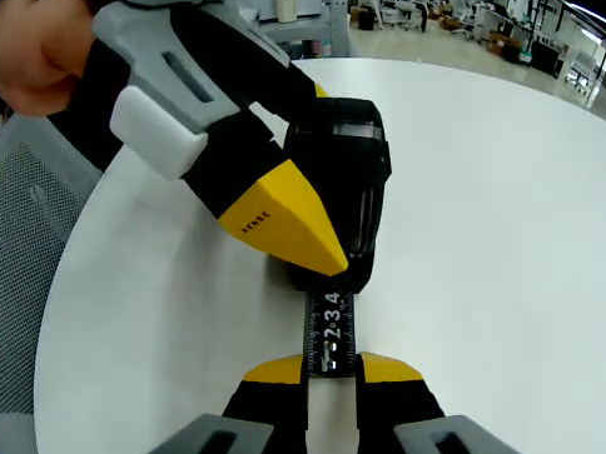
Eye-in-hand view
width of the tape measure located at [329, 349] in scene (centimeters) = 2.3
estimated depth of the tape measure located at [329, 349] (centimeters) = 11.2
